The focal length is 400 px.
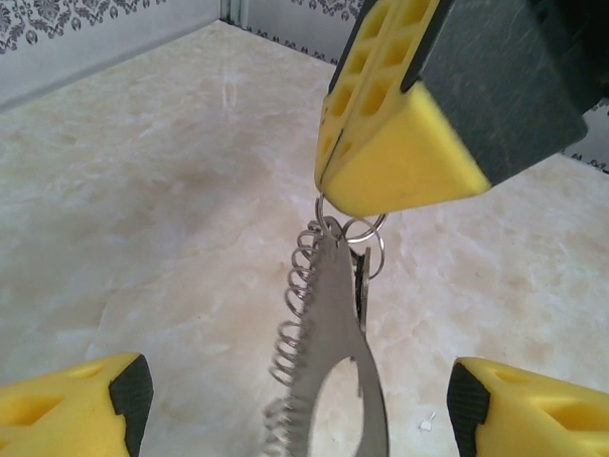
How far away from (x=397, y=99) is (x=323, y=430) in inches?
8.67

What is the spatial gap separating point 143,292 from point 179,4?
0.516m

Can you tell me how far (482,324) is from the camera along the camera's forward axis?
32.4cm

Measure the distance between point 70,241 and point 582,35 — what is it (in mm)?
337

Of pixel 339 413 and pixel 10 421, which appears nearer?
pixel 10 421

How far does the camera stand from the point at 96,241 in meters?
0.315

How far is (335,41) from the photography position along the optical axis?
0.678 meters

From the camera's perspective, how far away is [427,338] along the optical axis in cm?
30.6

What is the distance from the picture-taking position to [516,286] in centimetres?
35.8

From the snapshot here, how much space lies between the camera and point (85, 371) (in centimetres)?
8.0

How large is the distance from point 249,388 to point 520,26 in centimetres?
24.1

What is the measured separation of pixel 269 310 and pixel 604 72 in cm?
24.3

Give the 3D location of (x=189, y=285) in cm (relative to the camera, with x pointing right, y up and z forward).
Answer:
(-8.8, -4.4, 30.3)

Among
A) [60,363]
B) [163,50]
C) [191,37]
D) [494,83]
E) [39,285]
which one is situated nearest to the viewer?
[494,83]

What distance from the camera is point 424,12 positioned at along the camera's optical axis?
3.85 inches

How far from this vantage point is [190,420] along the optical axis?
0.782ft

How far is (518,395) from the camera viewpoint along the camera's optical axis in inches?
2.84

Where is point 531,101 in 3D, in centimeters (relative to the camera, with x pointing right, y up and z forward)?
(5.5, 3.1, 9.6)

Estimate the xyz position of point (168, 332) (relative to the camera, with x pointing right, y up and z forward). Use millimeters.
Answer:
(-95, -73, 273)

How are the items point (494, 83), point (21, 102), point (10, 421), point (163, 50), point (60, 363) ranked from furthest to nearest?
1. point (163, 50)
2. point (21, 102)
3. point (60, 363)
4. point (494, 83)
5. point (10, 421)

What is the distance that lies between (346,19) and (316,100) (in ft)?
0.709

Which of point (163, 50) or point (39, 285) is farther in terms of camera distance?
point (163, 50)

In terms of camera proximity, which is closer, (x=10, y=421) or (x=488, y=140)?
(x=10, y=421)
